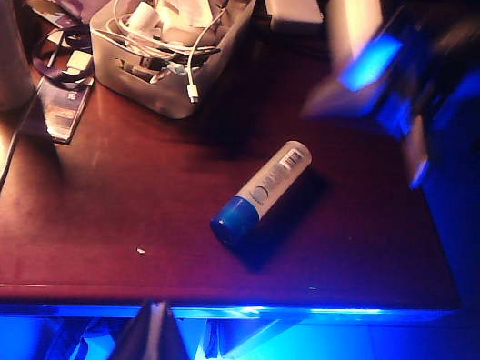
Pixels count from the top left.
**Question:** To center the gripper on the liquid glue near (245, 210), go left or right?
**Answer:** right

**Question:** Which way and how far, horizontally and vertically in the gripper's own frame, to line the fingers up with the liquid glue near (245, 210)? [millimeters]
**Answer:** 57 right / 194 down

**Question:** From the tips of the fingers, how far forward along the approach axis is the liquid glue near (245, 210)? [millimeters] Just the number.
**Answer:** 282

